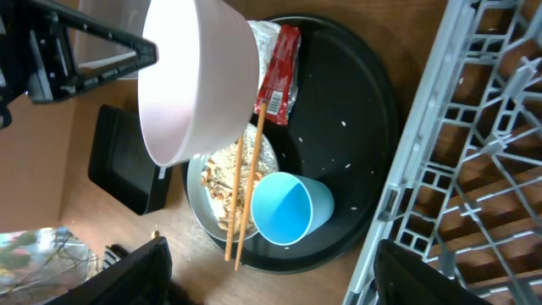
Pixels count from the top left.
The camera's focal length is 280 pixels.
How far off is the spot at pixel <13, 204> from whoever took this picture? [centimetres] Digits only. 76.3
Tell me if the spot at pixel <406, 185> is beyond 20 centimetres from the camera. Yes.
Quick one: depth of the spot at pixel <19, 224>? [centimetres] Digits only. 78.3
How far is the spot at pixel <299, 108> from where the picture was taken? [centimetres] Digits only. 38.7
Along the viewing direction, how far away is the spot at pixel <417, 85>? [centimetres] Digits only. 30.6
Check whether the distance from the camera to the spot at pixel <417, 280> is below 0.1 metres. Yes.
